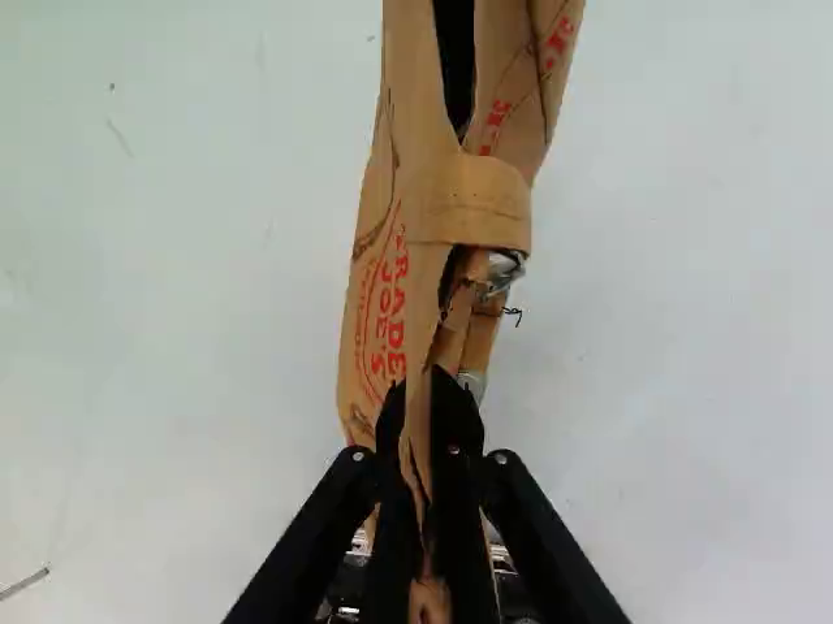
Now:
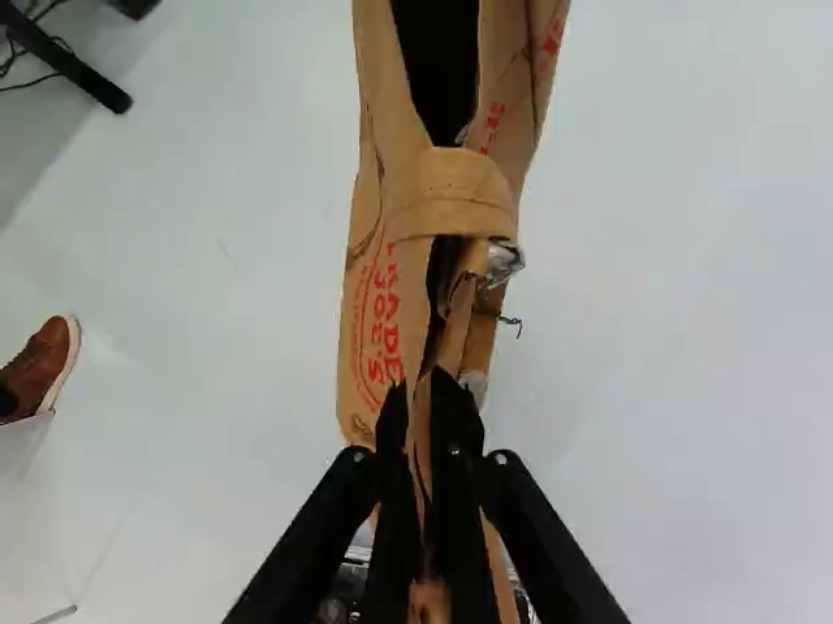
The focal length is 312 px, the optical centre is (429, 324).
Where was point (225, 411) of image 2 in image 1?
[151, 370]
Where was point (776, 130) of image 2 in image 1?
out of view
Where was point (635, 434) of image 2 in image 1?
[699, 398]
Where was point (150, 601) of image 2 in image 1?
[115, 571]
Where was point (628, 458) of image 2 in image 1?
[683, 425]
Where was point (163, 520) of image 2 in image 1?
[107, 494]
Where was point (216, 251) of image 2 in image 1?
[91, 132]
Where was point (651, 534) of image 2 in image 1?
[692, 508]
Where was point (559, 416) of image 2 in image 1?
[602, 375]
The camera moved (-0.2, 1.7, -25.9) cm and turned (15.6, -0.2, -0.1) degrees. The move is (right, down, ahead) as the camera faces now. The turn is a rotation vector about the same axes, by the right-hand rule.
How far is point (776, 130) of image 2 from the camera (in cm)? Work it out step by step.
Same point in image 1: out of view, so can't triangulate
Estimated depth ≈ 88.1 cm
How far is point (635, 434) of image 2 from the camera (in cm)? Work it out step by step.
Same point in image 1: (699, 398)
Lens distortion: small
With the camera's turn undone = (699, 398) rotated by (-15.6, 0.2, 0.1) degrees = (731, 498)
Parallax in x = 731 - 635 = 96 px
Pixels from centre = 731 - 429 = 302 px
Depth = (focal length · move right - pixels from centre · move ahead) / parallax = (312 · (-0.2) - 302 · (-25.9)) / 96 = (-62.4 - (-7821.8)) / 96 = 7759.4 / 96 = 80.8 cm
